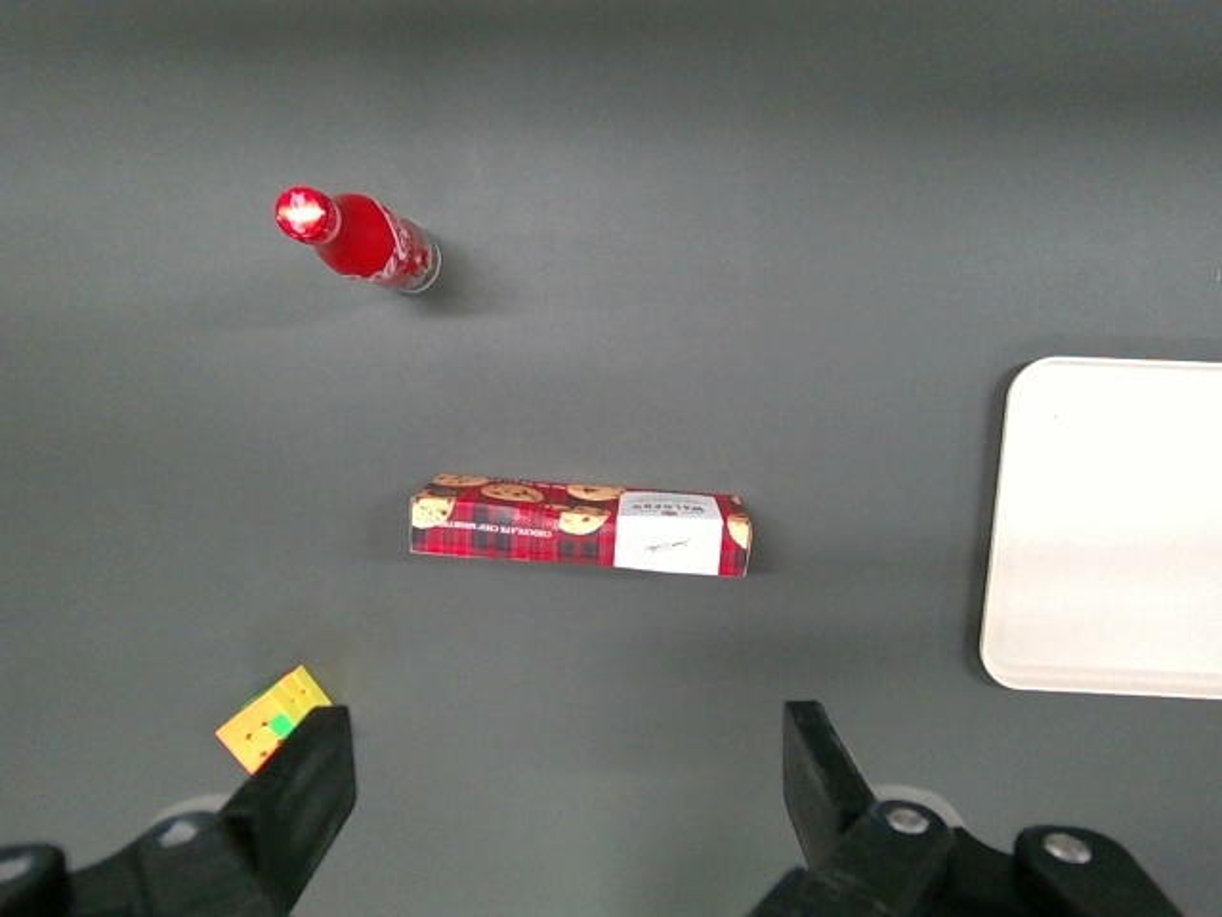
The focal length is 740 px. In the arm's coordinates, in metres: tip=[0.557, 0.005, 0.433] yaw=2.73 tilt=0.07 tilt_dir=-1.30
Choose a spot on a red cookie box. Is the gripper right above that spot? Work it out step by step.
Red cookie box: pixel (464, 516)
Spot straight below the gripper: (621, 474)
Error right in the image ≈ -0.103 m
Error up in the image ≈ -0.018 m
Image right, in the arm's axes = (cos(yaw), sin(yaw)) = (cos(2.73), sin(2.73)) = (-0.916, 0.400)
Image up, in the arm's axes = (-sin(yaw), cos(yaw)) = (-0.400, -0.916)
Move = error right × image right + error up × image up = -0.103 × (-0.916, 0.400) + (-0.018) × (-0.400, -0.916) = (0.102, -0.025) m
New position = tip + move = (0.557, 0.005) + (0.102, -0.025) = (0.659, -0.020) m
Distance to move = √(0.102² + (-0.025)²) = 0.105 m
Lined up (within 0.02 m)? 0.105 ≥ 0.02, so no
